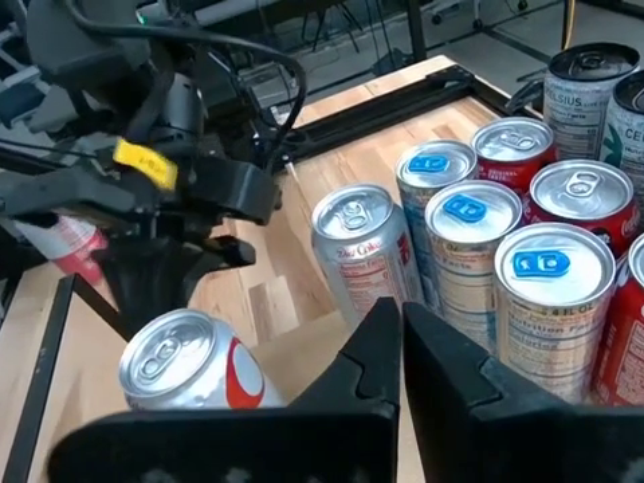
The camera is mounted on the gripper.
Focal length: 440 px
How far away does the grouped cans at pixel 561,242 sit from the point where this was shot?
approx. 19.6 centimetres

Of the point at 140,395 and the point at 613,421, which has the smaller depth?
the point at 613,421

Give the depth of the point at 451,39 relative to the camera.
approx. 307.3 centimetres

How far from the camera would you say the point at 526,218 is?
approx. 24.2 centimetres

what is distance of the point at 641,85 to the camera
approx. 23.1 centimetres

